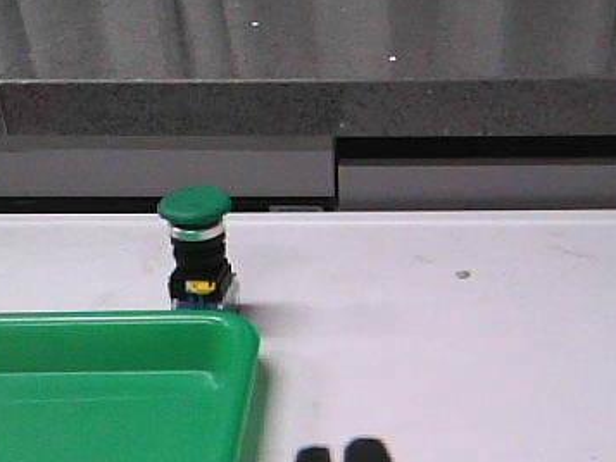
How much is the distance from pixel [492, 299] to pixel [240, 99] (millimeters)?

It's about 213 mm.

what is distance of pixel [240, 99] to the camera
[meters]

The depth is 0.570 m.

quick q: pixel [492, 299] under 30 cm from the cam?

No

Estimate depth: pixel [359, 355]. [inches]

17.6 in, roughly.

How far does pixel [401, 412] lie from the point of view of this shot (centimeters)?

Looks like 40.3 cm.

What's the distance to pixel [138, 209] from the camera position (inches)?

Roughly 24.6 in.

